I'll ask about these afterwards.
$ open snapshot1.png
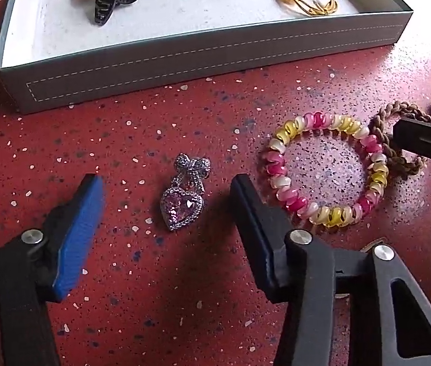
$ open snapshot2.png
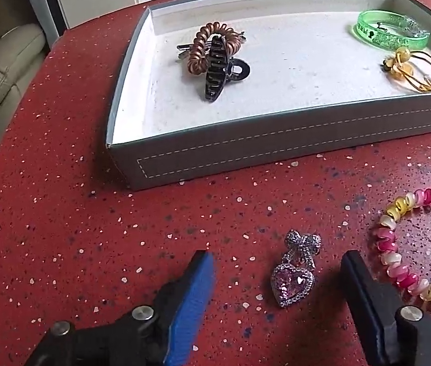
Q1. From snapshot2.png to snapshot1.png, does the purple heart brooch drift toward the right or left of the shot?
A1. left

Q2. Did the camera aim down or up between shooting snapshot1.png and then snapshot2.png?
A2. up

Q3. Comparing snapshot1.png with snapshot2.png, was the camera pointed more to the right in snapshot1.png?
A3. yes

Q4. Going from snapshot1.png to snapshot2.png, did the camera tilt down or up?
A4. up

